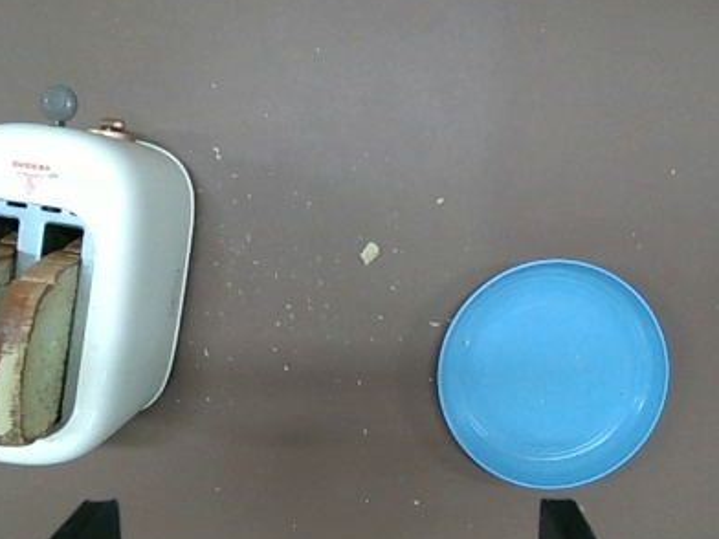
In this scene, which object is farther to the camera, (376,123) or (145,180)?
(376,123)

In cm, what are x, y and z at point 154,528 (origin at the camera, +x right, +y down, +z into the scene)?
(-18.1, 22.9, 63.8)

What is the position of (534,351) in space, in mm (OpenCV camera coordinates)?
(152, 71, 616)

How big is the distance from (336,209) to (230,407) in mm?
196

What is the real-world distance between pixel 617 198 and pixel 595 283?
0.077m

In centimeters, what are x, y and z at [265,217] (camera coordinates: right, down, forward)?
(-8.1, -4.5, 61.1)

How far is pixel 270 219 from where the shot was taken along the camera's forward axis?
61.2 cm

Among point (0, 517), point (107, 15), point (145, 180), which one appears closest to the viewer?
point (145, 180)

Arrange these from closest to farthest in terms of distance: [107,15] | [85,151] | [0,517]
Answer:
1. [85,151]
2. [107,15]
3. [0,517]

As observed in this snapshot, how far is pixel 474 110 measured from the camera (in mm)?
603

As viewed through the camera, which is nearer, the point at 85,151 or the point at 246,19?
the point at 85,151

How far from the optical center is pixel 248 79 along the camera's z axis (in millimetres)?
600

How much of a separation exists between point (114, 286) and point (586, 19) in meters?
0.438

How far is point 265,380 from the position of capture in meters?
0.625

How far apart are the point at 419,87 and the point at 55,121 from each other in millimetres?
289

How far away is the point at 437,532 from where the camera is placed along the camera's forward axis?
638 mm

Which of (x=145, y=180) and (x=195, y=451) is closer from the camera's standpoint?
(x=145, y=180)

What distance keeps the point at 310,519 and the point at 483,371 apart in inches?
7.95

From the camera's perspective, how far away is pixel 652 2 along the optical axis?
0.593 metres

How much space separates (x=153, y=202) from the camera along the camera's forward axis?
1.627 ft

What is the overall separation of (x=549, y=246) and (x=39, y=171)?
0.404 metres

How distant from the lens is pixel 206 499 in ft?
2.084

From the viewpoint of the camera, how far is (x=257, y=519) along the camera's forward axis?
0.637 meters
